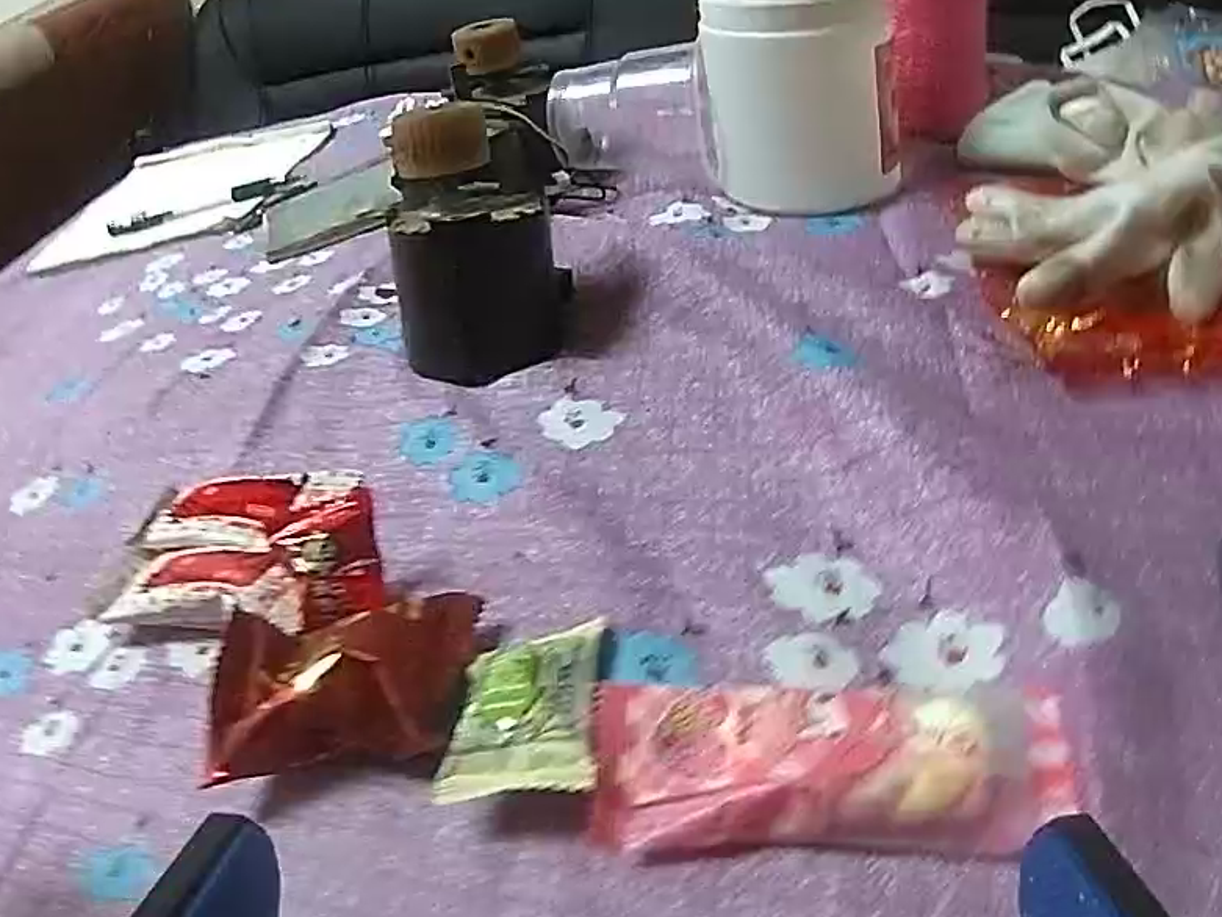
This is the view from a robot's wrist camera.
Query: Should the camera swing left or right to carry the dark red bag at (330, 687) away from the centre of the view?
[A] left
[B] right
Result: [B]
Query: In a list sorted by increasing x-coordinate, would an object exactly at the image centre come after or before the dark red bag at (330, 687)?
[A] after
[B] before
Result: [A]
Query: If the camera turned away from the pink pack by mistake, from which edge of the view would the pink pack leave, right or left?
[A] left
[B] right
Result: [B]
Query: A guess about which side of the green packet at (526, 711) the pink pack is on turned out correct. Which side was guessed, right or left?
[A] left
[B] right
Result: [B]
